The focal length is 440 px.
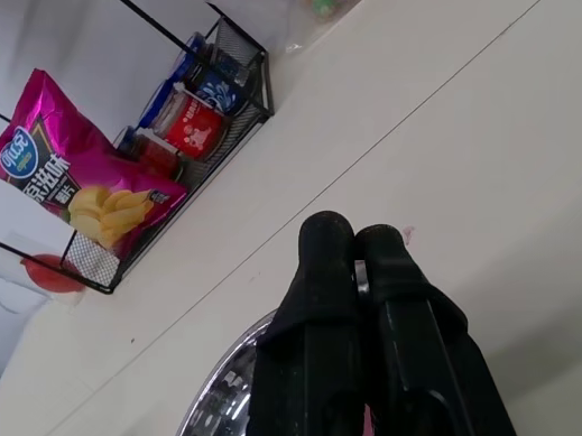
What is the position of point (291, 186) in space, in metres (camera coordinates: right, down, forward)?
(0.000, -0.021, 0.302)

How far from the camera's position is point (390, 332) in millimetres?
63

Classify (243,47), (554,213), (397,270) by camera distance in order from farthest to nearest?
(243,47)
(554,213)
(397,270)

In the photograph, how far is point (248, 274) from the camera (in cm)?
28.5

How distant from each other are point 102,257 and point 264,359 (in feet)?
1.748

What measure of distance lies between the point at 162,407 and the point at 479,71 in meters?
0.266

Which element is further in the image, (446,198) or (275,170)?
(275,170)

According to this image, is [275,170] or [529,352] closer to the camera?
[529,352]

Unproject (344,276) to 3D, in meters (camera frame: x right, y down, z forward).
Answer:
(0.009, 0.010, 0.076)

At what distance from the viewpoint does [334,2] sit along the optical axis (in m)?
0.393

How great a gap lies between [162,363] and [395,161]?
8.49 inches

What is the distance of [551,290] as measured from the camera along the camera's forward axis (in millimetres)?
125

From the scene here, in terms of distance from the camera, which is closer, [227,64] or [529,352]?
[529,352]

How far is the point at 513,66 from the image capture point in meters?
0.191

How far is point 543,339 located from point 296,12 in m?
0.382

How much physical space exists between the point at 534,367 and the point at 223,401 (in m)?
0.120

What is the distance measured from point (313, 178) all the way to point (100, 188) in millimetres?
272

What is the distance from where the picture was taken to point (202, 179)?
0.459 meters

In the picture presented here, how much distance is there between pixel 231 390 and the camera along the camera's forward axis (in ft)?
0.599

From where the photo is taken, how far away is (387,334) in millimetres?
63

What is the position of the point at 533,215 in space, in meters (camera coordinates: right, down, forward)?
(0.080, -0.001, 0.143)

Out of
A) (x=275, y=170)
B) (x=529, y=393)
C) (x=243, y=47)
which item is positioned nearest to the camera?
(x=529, y=393)

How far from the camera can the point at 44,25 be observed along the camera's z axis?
1.809ft
